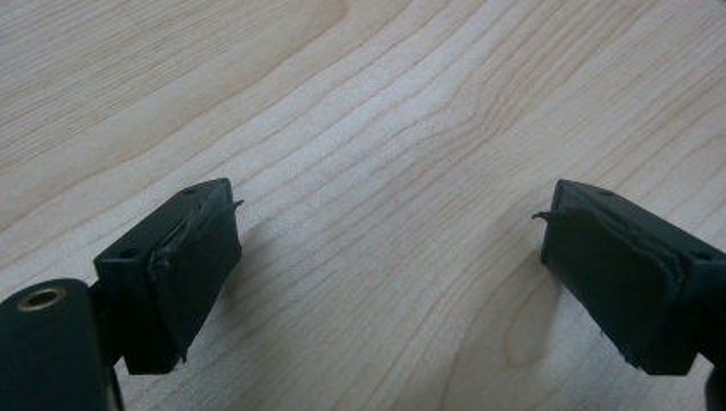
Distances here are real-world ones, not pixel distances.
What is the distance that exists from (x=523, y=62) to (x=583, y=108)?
0.086 ft

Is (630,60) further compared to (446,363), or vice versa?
(630,60)

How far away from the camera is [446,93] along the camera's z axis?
12.6 cm

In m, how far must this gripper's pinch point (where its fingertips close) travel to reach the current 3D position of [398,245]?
0.012

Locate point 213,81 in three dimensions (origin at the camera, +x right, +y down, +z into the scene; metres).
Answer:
(-0.051, -0.043, 0.127)

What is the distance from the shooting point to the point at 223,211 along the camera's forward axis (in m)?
0.083

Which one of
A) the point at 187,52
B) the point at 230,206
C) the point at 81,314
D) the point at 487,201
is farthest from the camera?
the point at 187,52

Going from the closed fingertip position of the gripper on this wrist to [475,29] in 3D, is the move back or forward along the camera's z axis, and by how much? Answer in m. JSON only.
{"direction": "forward", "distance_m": 0.027}

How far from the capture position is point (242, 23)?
13.8 centimetres

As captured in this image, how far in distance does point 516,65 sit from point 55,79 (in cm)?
15.9

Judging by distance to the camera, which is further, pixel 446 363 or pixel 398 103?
pixel 398 103

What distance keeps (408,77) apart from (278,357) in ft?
0.317

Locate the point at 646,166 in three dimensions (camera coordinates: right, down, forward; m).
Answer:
(0.089, -0.012, 0.116)

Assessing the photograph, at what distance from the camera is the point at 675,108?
0.125 meters

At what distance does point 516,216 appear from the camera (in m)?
0.108

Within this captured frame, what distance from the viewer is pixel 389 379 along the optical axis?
90 millimetres

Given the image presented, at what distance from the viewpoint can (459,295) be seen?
0.323ft

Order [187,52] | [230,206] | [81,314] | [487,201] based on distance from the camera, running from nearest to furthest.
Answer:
[81,314] < [230,206] < [487,201] < [187,52]

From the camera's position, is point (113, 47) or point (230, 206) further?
point (113, 47)

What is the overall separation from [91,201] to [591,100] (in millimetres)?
162

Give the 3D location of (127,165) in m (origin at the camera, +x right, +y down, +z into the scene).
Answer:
(-0.072, -0.012, 0.112)

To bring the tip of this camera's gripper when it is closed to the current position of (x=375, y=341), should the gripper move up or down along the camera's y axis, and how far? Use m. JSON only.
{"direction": "down", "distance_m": 0.032}

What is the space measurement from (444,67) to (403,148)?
0.037 m

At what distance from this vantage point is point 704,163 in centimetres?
11.7

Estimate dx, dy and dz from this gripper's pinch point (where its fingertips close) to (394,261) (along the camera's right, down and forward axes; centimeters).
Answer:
(-0.1, 1.3, -1.0)

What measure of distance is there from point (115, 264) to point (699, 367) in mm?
123

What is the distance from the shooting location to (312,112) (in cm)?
12.2
